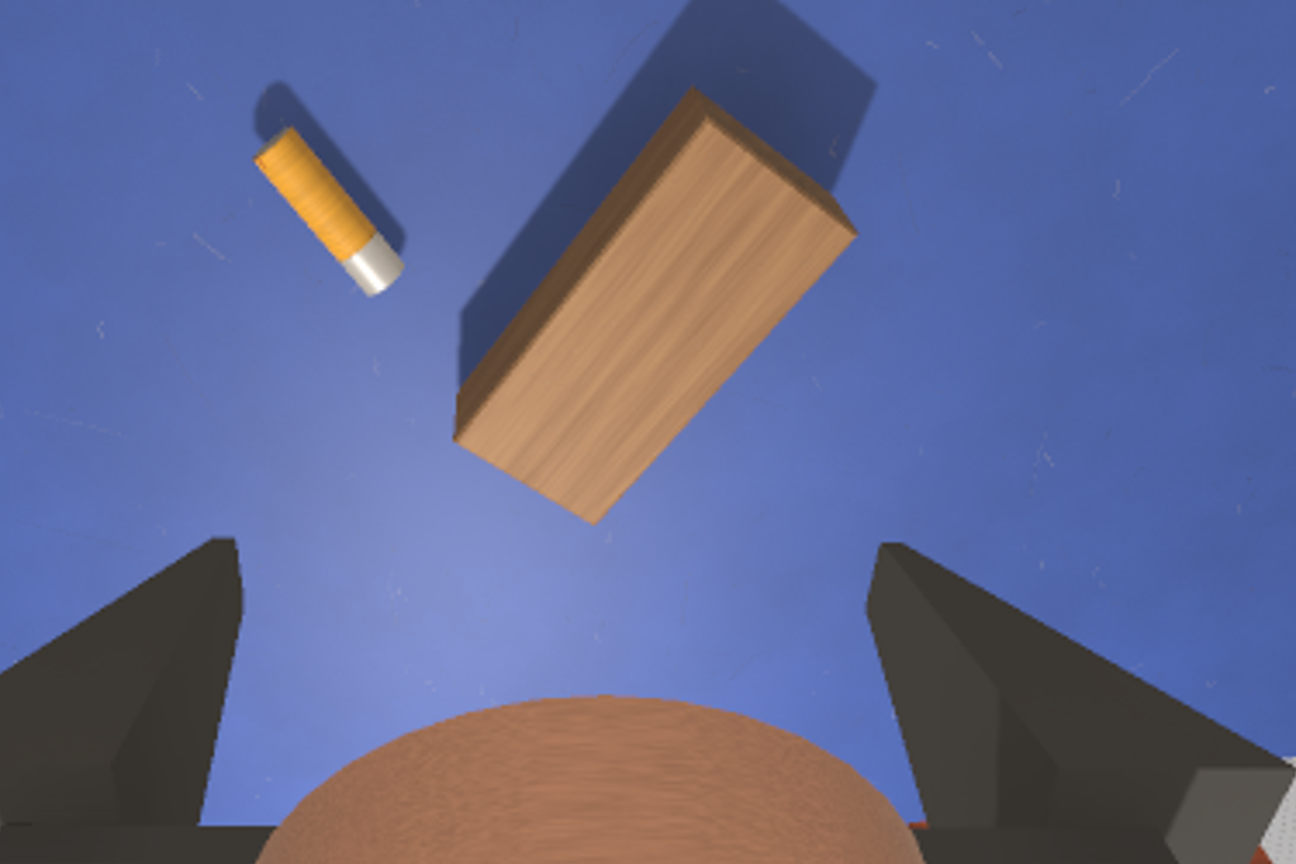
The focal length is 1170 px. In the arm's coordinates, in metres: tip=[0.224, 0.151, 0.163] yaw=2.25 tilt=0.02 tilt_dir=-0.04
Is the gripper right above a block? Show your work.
Block: at (651, 309)
Spot straight below the gripper: (538, 179)
Gap right in the picture ≈ 0.033 m
Gap up in the picture ≈ -0.025 m
Picture right, in the arm's axes = (cos(yaw), sin(yaw)) = (cos(2.25), sin(2.25)) = (-0.628, 0.778)
Picture up, in the arm's axes = (-sin(yaw), cos(yaw)) = (-0.778, -0.628)
Move = gap right × picture right + gap up × picture up = 0.033 × (-0.628, 0.778) + (-0.025) × (-0.778, -0.628) = (-0.001, 0.041) m
New position = tip + move = (0.224, 0.151) + (-0.001, 0.041) = (0.223, 0.192) m
Distance to move = √((-0.001)² + 0.041²) = 0.041 m
Lined up (within 0.02 m)? 0.041 ≥ 0.02, so no
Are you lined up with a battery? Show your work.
Battery: at (330, 212)
Spot straight below the gripper: (538, 179)
Gap right in the picture ≈ -0.058 m
Gap up in the picture ≈ -0.006 m
Picture right, in the arm's axes = (cos(yaw), sin(yaw)) = (cos(2.25), sin(2.25)) = (-0.628, 0.778)
Picture up, in the arm's axes = (-sin(yaw), cos(yaw)) = (-0.778, -0.628)
Move = gap right × picture right + gap up × picture up = -0.058 × (-0.628, 0.778) + (-0.006) × (-0.778, -0.628) = (0.041, -0.041) m
New position = tip + move = (0.224, 0.151) + (0.041, -0.041) = (0.265, 0.110) m
Distance to move = √(0.041² + (-0.041)²) = 0.058 m
Lined up (within 0.02 m)? 0.058 ≥ 0.02, so no
